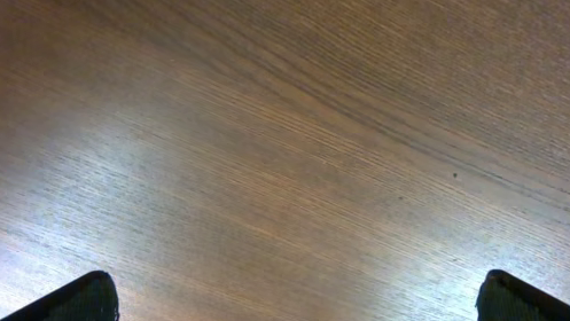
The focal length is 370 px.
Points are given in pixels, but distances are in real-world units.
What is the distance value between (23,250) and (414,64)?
343 millimetres

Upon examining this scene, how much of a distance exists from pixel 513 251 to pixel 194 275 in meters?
0.24

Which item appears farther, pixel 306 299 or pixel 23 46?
pixel 306 299

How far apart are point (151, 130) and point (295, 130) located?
3.93 inches

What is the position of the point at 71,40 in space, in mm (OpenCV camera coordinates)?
(-137, -77, 244)

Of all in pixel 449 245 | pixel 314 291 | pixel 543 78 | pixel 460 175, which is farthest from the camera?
pixel 314 291

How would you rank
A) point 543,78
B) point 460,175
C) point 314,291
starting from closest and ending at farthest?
point 543,78 < point 460,175 < point 314,291

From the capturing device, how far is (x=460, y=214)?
254 millimetres

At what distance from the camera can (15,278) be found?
0.34 m

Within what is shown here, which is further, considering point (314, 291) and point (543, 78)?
point (314, 291)

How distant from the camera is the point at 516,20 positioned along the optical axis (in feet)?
0.67

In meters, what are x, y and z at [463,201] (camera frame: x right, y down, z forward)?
(0.123, 0.028, 0.250)

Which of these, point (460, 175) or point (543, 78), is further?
point (460, 175)

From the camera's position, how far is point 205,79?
24.2 cm

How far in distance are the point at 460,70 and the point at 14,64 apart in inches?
11.43

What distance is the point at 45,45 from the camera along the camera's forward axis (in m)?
0.25

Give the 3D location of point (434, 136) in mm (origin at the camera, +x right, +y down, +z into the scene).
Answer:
(96, -15, 235)

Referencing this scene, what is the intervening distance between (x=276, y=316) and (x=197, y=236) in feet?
0.32

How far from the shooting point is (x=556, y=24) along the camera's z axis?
0.20 meters

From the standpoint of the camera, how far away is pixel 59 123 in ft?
0.88

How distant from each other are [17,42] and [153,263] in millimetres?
185

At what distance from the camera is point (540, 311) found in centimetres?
7.0

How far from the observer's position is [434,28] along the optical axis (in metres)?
0.21
